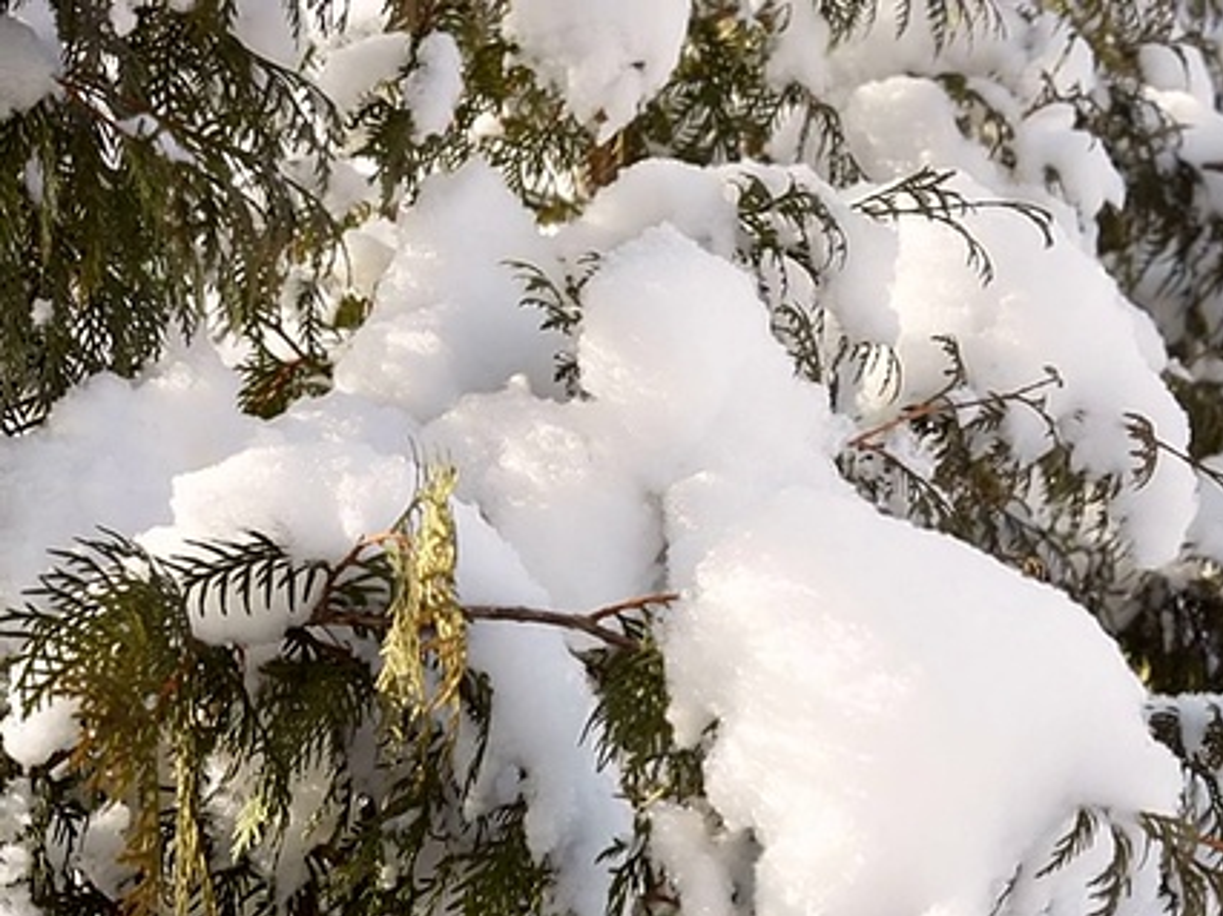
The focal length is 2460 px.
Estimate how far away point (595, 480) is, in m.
1.093
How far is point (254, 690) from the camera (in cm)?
96.7
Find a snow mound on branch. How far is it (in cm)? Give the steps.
Position in the image: (1046, 346)
Endpoints: (914, 219), (1192, 518)
Span in pixels = sqrt((1192 - 914)**2 + (518 - 219)**2) = 408 px
Real span ~ 22.4 cm
Distance from the camera = focal length * real span / span in pixels = 2460 * 22.4 / 408 = 135.1 cm
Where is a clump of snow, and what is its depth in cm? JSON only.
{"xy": [845, 656], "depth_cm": 92.4}
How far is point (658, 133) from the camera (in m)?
1.517
